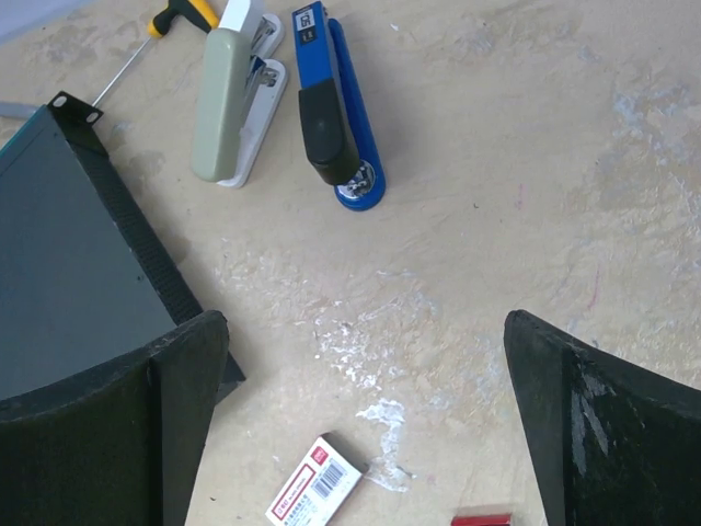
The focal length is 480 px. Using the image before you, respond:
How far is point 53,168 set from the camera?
1.290 feet

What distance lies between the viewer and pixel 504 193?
311mm

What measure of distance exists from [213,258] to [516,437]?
0.841 ft

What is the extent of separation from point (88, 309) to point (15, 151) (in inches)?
6.43

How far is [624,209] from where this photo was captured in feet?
0.934

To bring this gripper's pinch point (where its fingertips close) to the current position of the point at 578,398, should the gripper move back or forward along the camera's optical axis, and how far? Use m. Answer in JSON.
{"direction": "back", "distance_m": 0.054}

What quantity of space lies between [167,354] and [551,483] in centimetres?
9.5

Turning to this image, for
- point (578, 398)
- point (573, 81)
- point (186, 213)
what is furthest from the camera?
point (186, 213)

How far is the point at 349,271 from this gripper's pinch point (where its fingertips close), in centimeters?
19.1

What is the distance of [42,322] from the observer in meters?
0.374

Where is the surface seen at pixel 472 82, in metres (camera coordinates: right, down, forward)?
(0.085, -0.125, 0.329)

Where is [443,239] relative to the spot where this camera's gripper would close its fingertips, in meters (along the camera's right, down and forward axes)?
(0.058, -0.033, 0.171)

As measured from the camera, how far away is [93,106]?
0.431 metres

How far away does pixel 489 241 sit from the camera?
0.310 m

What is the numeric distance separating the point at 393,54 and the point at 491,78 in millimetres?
76

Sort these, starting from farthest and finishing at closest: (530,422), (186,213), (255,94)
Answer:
1. (186,213)
2. (255,94)
3. (530,422)

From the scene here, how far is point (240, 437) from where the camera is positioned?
351 mm

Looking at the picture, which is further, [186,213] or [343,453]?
[186,213]

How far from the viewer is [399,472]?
0.309 m

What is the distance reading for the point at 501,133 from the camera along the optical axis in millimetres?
317

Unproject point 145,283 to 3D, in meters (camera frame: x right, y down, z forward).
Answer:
(-0.146, 0.015, 0.345)

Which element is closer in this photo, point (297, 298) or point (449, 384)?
point (449, 384)

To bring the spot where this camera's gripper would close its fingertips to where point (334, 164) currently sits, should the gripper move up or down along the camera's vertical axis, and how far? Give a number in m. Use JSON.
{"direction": "up", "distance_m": 0.076}

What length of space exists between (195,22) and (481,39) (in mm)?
241

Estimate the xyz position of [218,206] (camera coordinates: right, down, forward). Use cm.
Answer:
(-10.5, -4.5, 38.6)

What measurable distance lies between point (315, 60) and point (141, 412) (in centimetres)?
27.7

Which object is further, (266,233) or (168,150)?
(168,150)
